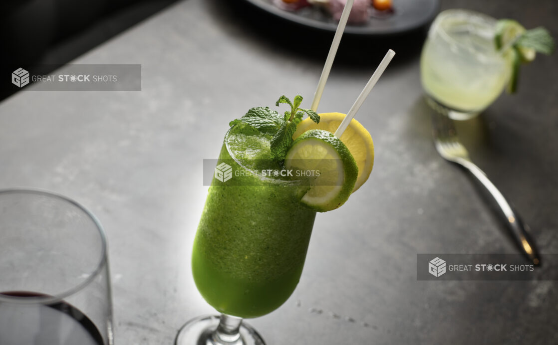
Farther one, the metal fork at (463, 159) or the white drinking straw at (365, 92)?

The metal fork is more distant.

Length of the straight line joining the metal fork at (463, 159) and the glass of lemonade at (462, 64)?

Straight line: 95 mm.

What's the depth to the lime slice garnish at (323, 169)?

Approximately 517 mm.

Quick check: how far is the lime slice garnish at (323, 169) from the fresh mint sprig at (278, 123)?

Estimated: 44 mm.

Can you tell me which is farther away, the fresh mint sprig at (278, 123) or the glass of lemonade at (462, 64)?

The glass of lemonade is deeper.

